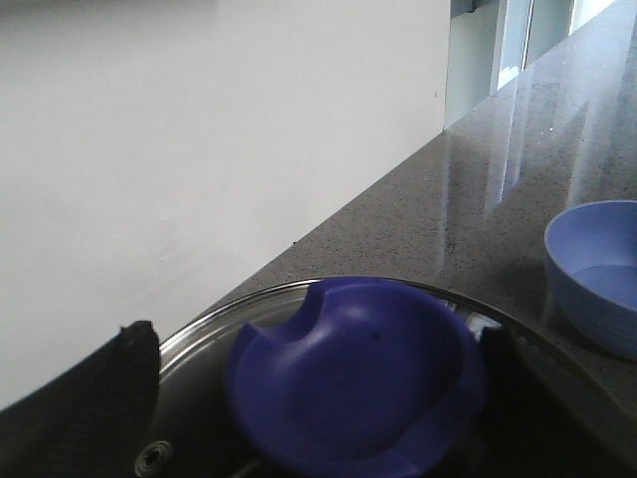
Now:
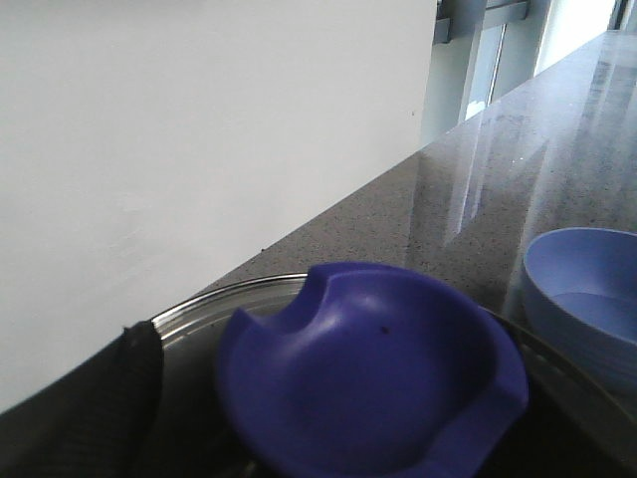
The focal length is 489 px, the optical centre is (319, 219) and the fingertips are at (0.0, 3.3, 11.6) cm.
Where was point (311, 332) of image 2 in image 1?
[311, 339]
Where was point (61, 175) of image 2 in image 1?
[102, 191]
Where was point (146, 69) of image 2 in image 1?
[170, 82]
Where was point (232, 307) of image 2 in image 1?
[254, 313]
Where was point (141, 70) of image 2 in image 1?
[166, 84]
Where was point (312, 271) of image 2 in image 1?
[312, 286]
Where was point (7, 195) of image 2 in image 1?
[58, 212]
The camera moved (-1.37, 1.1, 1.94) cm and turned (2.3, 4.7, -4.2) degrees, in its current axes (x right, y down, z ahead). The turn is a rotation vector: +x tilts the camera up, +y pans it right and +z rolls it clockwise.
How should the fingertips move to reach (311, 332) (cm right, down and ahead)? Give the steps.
Match in image 1: (311, 339)
Lens distortion: small
Corrected for the turn = (311, 339) rotated by (-2.3, -4.7, 4.2) degrees = (261, 358)
Parallax in x = 261 − 311 = -50 px
Pixels from centre = 261 − 319 = -58 px
Depth = (focal length × move right − pixels from centre × move ahead) ÷ parallax = (489 × (-1.37) − (-58) × 1.94) ÷ (-50) = (-669.93 − (-112.52)) ÷ (-50) = -557.41 ÷ (-50) = 11.1 cm
Right of the camera = (x − centre x) × depth ÷ focal length = (311 − 319) × 11.1 ÷ 489 = -0.2 cm
Down from the camera = (y − centre y) × depth ÷ focal length = (332 − 219) × 11.1 ÷ 489 = 2.6 cm
From the fingertips = (right, down, depth) − fingertips = (-0.2, 2.6, 11.1) − (0.0, 3.3, 11.6) = (-0.2, -0.7, -0.5) cm
If I closed now, would that point be between the fingertips? yes
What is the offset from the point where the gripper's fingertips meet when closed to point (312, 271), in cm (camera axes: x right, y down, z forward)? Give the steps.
Match in image 1: (312, 286)
Lens distortion: small
Corrected for the turn = (312, 286) rotated by (-2.3, -4.7, 4.2) degrees = (266, 304)
Parallax in x = 266 − 312 = -46 px
Pixels from centre = 266 − 319 = -53 px
Depth = (focal length × move right − pixels from centre × move ahead) ÷ parallax = (489 × (-1.37) − (-53) × 1.94) ÷ (-46) = (-669.93 − (-102.82)) ÷ (-46) = -567.11 ÷ (-46) = 12.3 cm
Right of the camera = (x − centre x) × depth ÷ focal length = (312 − 319) × 12.3 ÷ 489 = -0.2 cm
Down from the camera = (y − centre y) × depth ÷ focal length = (271 − 219) × 12.3 ÷ 489 = 1.3 cm
From the fingertips = (right, down, depth) − fingertips = (-0.2, 1.3, 12.3) − (0.0, 3.3, 11.6) = (-0.2, -2.0, 0.7) cm
If I closed now, would that point be between the fingertips? maybe
